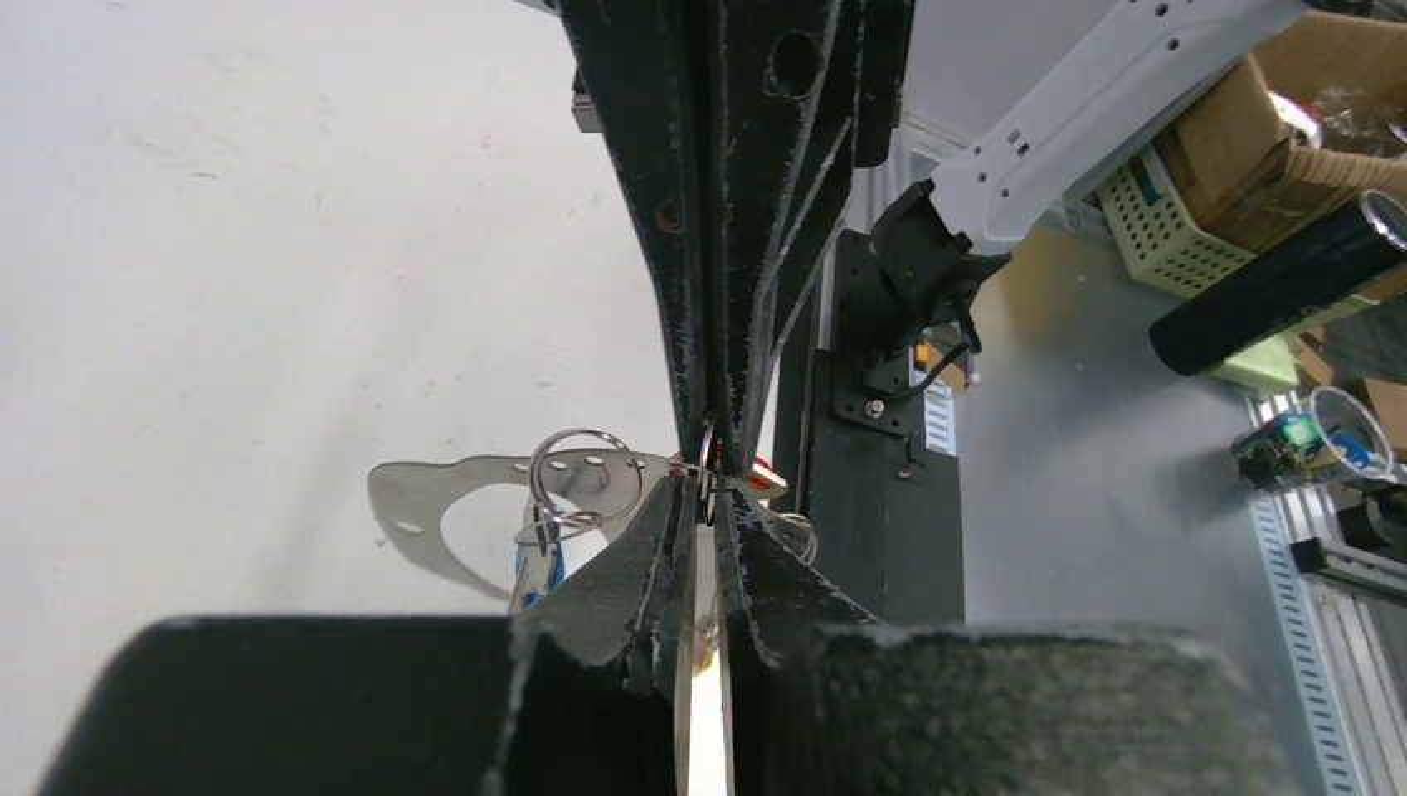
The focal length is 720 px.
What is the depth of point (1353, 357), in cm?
263.3
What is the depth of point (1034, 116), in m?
0.42
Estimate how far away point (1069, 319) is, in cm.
71.7
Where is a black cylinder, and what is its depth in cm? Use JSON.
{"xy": [1346, 249], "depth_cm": 59.2}
